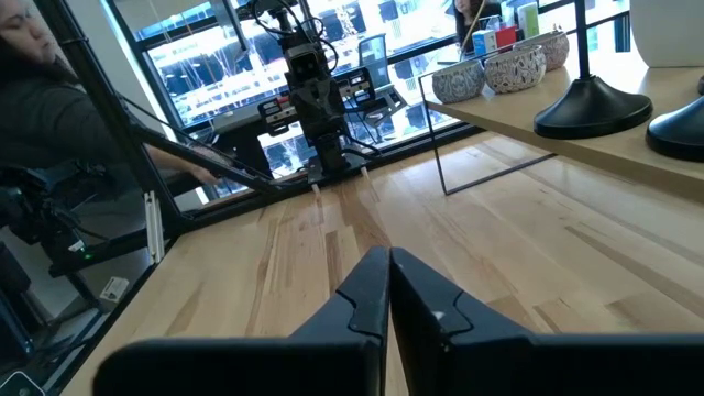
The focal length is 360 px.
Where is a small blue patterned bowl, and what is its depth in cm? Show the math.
Position in the image: (458, 80)
Opposite edges: (433, 91), (483, 74)
Apparent size = √((483 − 433)² + (91 − 74)²) = 53 px
Physical size ≈ 6.2 cm
Depth = focal length × physical size / apparent size = 360 × 6.2 / 53 = 42.1 cm
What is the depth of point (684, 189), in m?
0.163
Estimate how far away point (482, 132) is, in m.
0.790
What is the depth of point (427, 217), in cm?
51.1
